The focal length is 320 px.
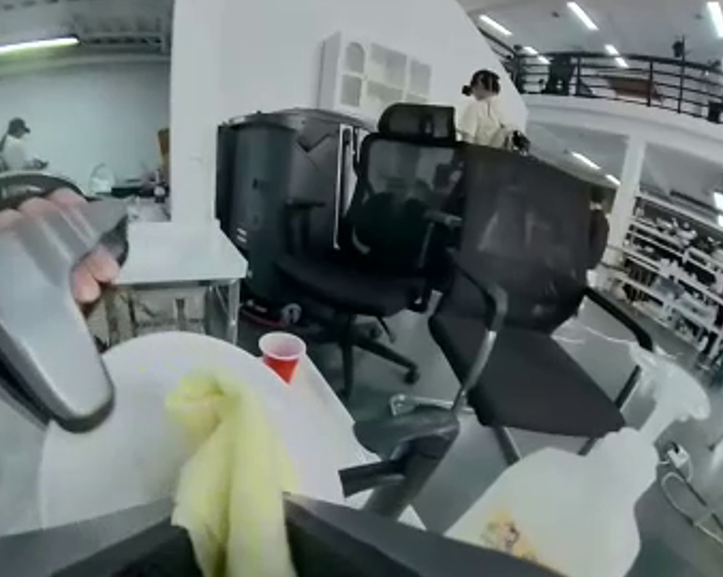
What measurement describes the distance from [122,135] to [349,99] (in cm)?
305.1

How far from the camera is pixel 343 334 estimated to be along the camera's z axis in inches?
54.87

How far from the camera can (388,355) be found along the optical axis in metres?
1.444

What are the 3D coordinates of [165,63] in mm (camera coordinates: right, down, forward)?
(-2312, -3152, 3392)

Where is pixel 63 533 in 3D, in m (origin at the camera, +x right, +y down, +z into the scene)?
(-0.060, 0.053, 0.037)

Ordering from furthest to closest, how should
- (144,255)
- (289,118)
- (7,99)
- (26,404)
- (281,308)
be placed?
(7,99), (281,308), (289,118), (144,255), (26,404)

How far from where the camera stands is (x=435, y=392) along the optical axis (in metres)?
1.414

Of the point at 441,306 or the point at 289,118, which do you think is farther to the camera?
the point at 289,118

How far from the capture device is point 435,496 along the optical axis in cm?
96.3

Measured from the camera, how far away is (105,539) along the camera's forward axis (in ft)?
0.134

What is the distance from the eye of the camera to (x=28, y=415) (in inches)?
2.83

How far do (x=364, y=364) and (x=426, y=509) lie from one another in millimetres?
700

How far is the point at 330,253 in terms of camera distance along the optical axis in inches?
58.94

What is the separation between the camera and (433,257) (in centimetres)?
129.9

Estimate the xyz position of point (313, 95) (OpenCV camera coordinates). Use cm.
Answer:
(-30.4, -158.5, 250.0)

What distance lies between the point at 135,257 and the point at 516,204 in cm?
125.3

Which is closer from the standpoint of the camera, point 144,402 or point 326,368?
point 144,402

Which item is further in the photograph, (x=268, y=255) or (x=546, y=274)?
(x=268, y=255)

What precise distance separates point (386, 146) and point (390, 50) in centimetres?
188.6

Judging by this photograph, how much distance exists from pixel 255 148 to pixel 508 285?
3.910 feet

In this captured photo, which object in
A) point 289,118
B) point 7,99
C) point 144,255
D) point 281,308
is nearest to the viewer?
point 144,255

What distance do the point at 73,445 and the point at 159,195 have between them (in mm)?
2214

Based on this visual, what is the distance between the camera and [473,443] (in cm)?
121.7
